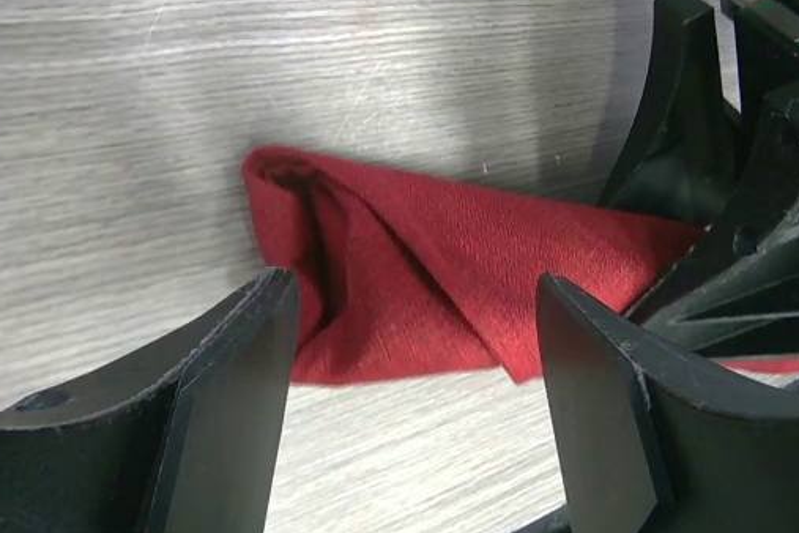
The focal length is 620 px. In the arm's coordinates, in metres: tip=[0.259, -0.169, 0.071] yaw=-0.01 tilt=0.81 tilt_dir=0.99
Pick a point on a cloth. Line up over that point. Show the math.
Cloth: at (419, 268)
Going straight down, the gripper lands at: (340, 243)
Error right in the picture ≈ 0.023 m
Error up in the picture ≈ -0.009 m
Picture right, in the arm's axes = (cos(yaw), sin(yaw)) = (cos(-0.01), sin(-0.01)) = (1.000, -0.010)
Picture up, in the arm's axes = (-sin(yaw), cos(yaw)) = (0.010, 1.000)
Move = error right × picture right + error up × picture up = 0.023 × (1.000, -0.010) + (-0.009) × (0.010, 1.000) = (0.023, -0.009) m
Goal = tip + move = (0.259, -0.169) + (0.023, -0.009) = (0.282, -0.178) m
Distance to move = √(0.023² + (-0.009)²) = 0.025 m
Already lined up (within 0.02 m)? 0.025 ≥ 0.02, so no
